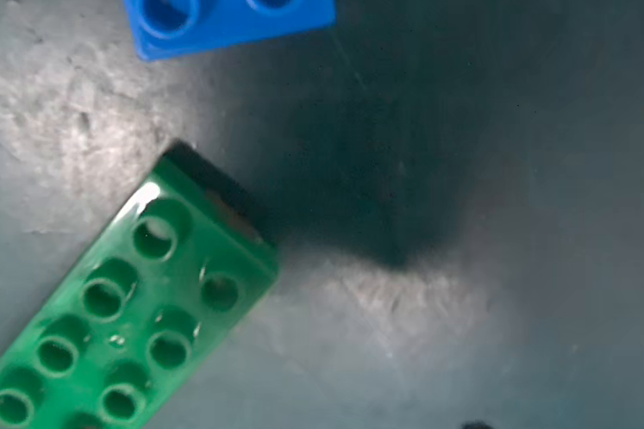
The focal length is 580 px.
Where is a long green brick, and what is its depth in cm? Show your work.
Pixel: (130, 320)
Opposite edges: (73, 268), (197, 366)
Size in the image = √((197 − 73)² + (366 − 268)²) = 158 px
True size ≈ 3.0 cm
Depth = focal length × true size / size in the image = 580 × 3.0 / 158 = 11.0 cm
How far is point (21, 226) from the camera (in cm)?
12.3
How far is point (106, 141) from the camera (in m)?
0.117
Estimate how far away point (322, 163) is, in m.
0.116
